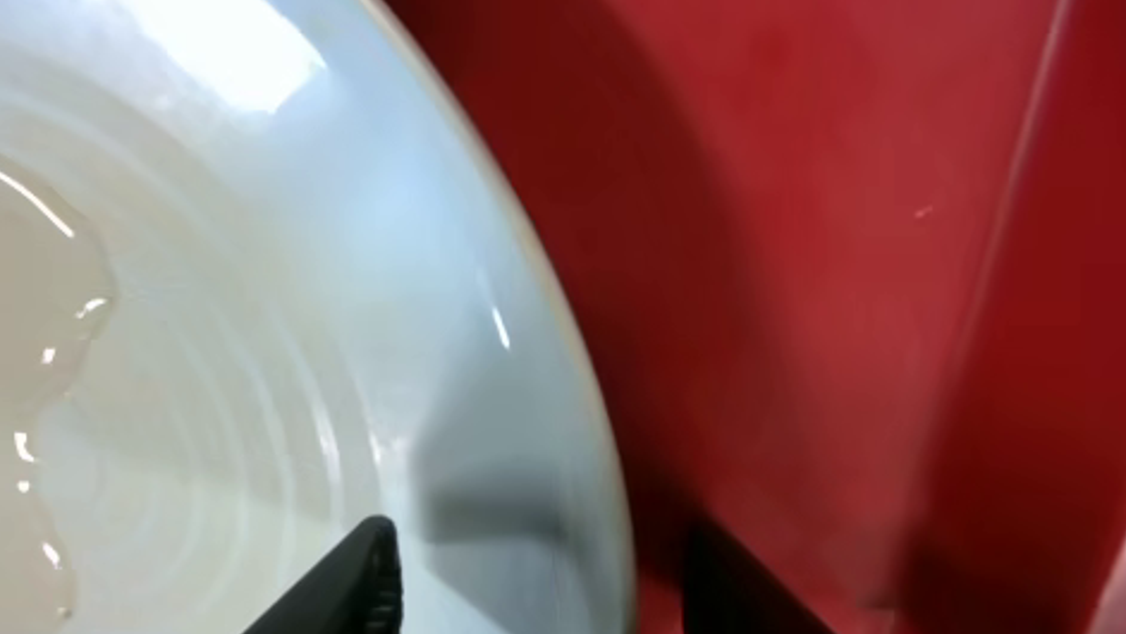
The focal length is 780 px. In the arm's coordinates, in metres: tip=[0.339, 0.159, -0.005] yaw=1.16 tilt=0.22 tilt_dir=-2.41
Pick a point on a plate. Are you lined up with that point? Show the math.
Plate: pixel (180, 336)
Spot straight below the gripper: (544, 545)
Error right in the image ≈ -0.049 m
Error up in the image ≈ 0.023 m
Image right, in the arm's axes = (cos(yaw), sin(yaw)) = (cos(1.16), sin(1.16)) = (0.399, 0.917)
Image up, in the arm's axes = (-sin(yaw), cos(yaw)) = (-0.917, 0.399)
Move = error right * image right + error up * image up = -0.049 * (0.399, 0.917) + 0.023 * (-0.917, 0.399) = (-0.041, -0.036) m
Goal = tip + move = (0.339, 0.159) + (-0.041, -0.036) = (0.298, 0.123) m
Length of the move = sqrt((-0.041)^2 + (-0.036)^2) = 0.055 m
Lined up (within 0.02 m)? 0.055 >= 0.02, so no
